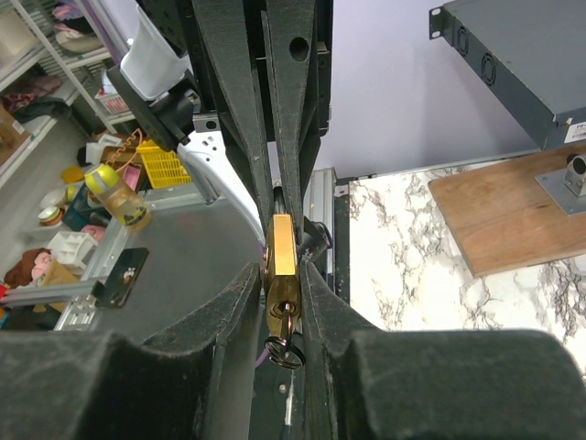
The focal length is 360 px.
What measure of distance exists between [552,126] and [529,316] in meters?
0.306

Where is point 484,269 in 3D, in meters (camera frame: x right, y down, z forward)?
(0.294, 0.074, 0.554)

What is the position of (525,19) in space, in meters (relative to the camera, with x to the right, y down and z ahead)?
(0.268, -0.235, 0.414)

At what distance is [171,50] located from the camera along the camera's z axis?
331 millimetres

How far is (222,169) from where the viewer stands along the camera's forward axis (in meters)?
0.508

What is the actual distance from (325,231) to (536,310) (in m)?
0.321

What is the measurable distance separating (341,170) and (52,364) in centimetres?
81.6

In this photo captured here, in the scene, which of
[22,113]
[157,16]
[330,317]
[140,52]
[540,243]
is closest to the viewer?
[330,317]

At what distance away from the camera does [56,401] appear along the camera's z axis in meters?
0.031

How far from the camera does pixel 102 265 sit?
822 mm

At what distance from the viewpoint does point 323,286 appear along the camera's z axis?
0.111 metres

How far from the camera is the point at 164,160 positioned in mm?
1864

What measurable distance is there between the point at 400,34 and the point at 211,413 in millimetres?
655

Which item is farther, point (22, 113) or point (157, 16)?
point (22, 113)

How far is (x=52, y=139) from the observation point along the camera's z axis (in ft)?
8.070

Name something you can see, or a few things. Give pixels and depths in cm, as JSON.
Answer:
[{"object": "key", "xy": [287, 316], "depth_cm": 12.3}, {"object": "wooden board", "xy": [513, 215], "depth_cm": 60.0}]

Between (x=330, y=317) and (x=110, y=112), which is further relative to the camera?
(x=110, y=112)

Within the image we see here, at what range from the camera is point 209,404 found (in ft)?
0.201
